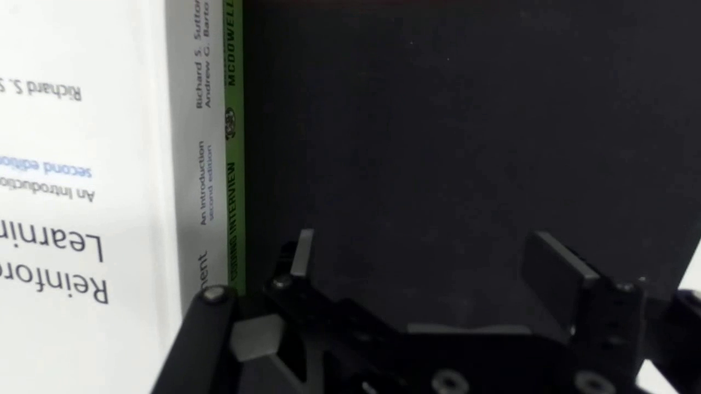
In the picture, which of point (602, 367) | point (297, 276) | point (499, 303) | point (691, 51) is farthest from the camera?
point (499, 303)

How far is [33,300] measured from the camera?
161mm

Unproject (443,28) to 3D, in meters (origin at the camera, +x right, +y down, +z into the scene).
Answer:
(0.047, -0.081, 0.181)

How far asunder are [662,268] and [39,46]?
0.982 ft

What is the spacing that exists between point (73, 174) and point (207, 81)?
0.061 metres

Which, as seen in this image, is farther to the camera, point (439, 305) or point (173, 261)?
point (439, 305)

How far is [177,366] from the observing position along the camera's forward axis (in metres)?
0.080

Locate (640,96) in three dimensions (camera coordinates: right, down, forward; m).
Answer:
(0.141, -0.048, 0.179)

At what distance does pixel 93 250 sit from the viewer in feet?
0.487

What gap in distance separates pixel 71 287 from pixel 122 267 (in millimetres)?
27

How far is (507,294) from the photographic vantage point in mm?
219

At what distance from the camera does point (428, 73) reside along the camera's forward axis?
0.188 meters

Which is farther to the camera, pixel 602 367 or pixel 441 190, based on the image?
pixel 441 190

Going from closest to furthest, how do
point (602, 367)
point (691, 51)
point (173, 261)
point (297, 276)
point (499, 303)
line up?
point (602, 367)
point (297, 276)
point (173, 261)
point (691, 51)
point (499, 303)

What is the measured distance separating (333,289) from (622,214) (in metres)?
0.164

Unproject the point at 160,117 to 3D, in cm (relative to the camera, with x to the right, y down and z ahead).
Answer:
(-6.3, -2.7, 12.9)

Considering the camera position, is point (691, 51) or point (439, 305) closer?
point (691, 51)

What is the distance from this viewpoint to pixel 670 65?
0.173 m

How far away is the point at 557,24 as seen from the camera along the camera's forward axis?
17.4 centimetres

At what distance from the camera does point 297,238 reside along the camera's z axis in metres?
0.225

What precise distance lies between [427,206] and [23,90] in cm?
18.2

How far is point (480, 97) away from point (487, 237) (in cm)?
7.7

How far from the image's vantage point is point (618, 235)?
0.200 m
